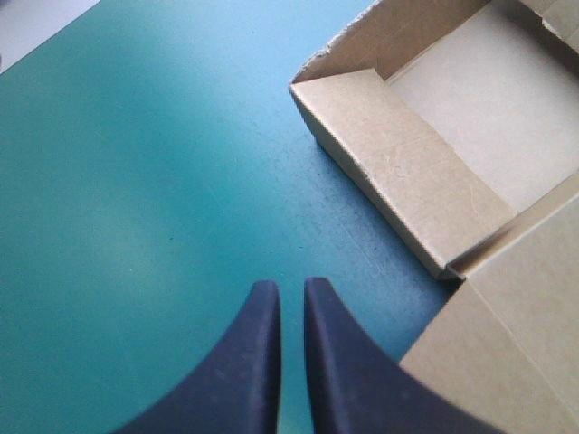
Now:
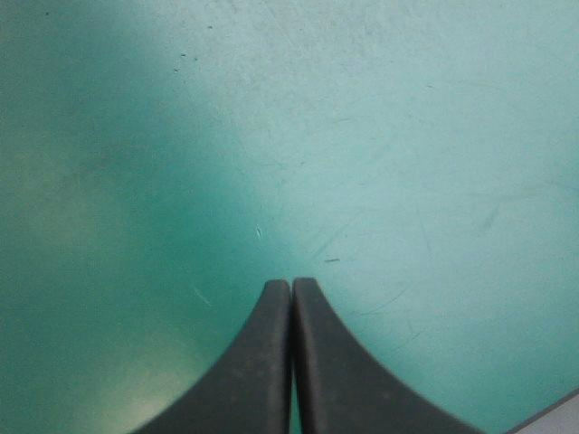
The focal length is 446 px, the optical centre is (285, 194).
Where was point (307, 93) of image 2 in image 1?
[388, 308]
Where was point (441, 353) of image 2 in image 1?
out of view
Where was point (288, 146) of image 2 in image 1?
hidden
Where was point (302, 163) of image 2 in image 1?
hidden
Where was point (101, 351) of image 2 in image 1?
out of view
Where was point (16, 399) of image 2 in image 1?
out of view
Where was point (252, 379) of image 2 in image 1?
on the gripper
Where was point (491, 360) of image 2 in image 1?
out of view
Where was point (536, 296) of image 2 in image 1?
out of view
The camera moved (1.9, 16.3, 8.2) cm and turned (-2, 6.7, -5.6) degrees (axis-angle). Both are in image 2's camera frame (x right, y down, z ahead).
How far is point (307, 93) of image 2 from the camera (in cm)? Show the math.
In image 1: (388, 308)
Lens distortion: small
Without the rotation = (388, 308) rotated by (2, -6.7, 5.6) degrees = (323, 296)
Disparity in y = 296 - 93 = 203 px
Pixels from centre = 296 - 194 = 102 px
Depth = (focal length * move down - pixels from centre * move ahead) / disparity = (446 * 16.3 - 102 * 8.2) / 203 = (7269.8 - 836.4) / 203 = 6433.4 / 203 = 31.7 cm
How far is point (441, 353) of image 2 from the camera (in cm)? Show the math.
In image 1: out of view, so can't triangulate
Depth: about 26.1 cm
